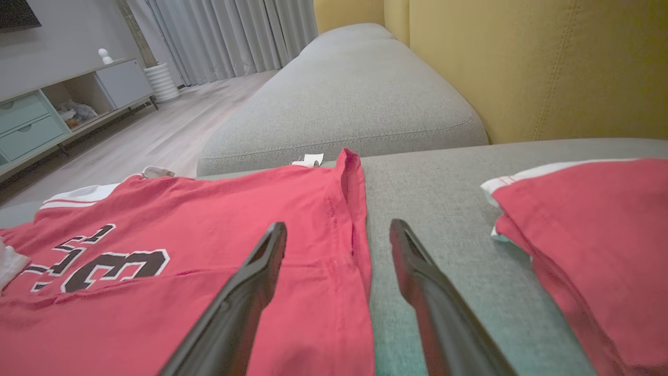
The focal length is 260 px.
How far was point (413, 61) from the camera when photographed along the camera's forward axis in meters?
0.715

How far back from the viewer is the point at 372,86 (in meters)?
0.548

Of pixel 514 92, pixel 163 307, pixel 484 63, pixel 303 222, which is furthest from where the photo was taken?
pixel 484 63

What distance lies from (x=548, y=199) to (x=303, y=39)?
141.20 inches

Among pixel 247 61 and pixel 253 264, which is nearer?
pixel 253 264

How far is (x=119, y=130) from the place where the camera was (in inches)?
86.84

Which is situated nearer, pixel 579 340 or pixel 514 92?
pixel 579 340

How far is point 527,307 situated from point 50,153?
2.918 meters

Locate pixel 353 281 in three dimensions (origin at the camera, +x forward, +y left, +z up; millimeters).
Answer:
(142, -10, -40)

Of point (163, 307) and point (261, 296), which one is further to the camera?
point (163, 307)

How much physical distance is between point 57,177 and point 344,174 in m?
2.228

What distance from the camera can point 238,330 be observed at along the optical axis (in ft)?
0.219

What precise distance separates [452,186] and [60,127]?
8.296ft

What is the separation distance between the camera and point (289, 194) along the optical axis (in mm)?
233

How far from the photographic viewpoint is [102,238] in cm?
21.7

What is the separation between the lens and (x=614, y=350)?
0.294ft

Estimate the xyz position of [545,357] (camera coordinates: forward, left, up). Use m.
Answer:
(0.105, -0.090, -0.063)

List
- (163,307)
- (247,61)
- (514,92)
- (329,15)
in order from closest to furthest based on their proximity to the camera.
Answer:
(163,307) < (514,92) < (329,15) < (247,61)

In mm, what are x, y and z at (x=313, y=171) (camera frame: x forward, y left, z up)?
(271, 22, 39)

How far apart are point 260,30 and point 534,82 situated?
350.7 centimetres

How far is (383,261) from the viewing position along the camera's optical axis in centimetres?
15.7

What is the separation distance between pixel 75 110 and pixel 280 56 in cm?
216.1

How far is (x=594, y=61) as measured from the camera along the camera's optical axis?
11.34 inches
